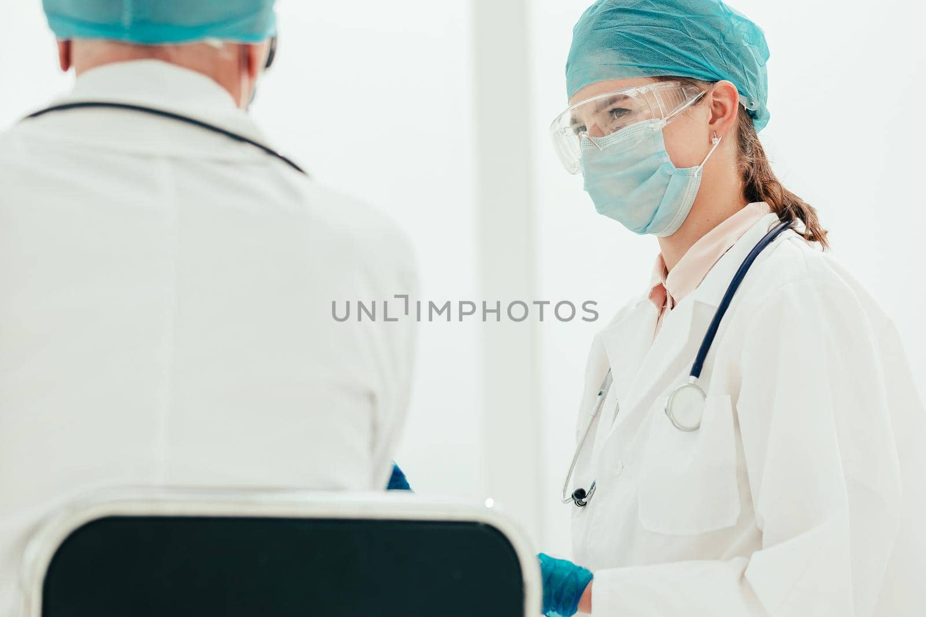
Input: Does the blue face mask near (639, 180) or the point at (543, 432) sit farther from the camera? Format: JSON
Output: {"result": "point at (543, 432)"}
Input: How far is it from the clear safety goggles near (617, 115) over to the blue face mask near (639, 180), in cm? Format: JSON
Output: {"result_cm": 8}
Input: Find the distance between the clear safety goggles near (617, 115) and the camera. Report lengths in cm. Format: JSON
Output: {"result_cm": 135}
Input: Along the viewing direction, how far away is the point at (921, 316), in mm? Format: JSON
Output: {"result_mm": 1599}
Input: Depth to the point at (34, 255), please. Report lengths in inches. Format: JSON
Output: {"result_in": 34}
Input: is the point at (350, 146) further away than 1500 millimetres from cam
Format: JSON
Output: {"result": true}
